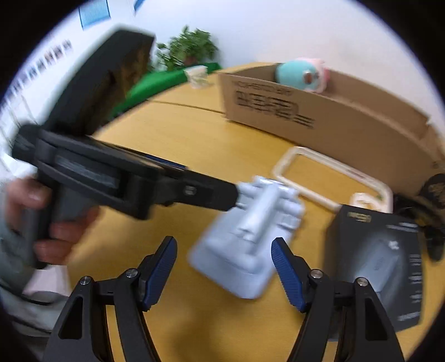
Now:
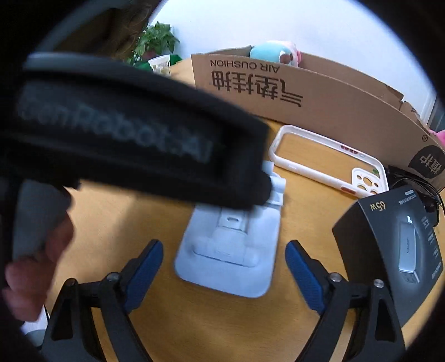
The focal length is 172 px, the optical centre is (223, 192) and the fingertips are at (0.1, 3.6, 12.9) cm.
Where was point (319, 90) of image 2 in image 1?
[332, 114]
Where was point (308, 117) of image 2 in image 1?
[319, 140]
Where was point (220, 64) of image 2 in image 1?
[242, 85]
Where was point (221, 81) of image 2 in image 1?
[244, 100]
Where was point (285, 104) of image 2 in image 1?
[298, 125]
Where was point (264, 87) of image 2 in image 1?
[280, 109]
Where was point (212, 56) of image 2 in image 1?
[235, 78]
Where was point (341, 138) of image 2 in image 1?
[352, 162]
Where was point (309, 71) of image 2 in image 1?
[321, 96]
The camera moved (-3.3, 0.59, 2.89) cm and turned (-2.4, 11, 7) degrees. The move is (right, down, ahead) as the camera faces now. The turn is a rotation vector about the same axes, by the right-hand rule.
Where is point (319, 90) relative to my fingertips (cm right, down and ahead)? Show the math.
Same point in image 1: (332, 114)
Lens distortion: too large to triangulate
Depth by eye ≈ 16.6 cm
Right of the camera ≈ 12.4 cm
Down from the camera ≈ -13.2 cm
From the fingertips = (right, down, depth) - fingertips = (12.4, -13.2, 16.6) - (0.1, 3.6, 12.9) = (12.3, -16.8, 3.7) cm
Would the fingertips close on that exact spot? no
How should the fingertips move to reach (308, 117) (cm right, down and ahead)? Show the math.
Same point in image 1: (319, 140)
Lens distortion: large, but it mostly cancels out here
With the camera's turn undone = (319, 140) rotated by (2.4, -11, -7) degrees = (274, 128)
Shift in x = 274 - 308 = -34 px
Pixels from centre = 274 - 223 = 51 px
Depth = (focal length × move right - pixels from centre × move ahead) / shift = (172 × (-3.3) - 51 × 2.89) / (-34) = (-567.6 - 147.39) / (-34) = -714.99 / (-34) = 21.0 cm
Right of the camera ≈ 12.3 cm
Down from the camera ≈ -10.9 cm
From the fingertips = (right, down, depth) - fingertips = (12.3, -10.9, 21.0) - (0.1, 3.6, 12.9) = (12.2, -14.5, 8.1) cm
Would the fingertips close on that exact spot? no
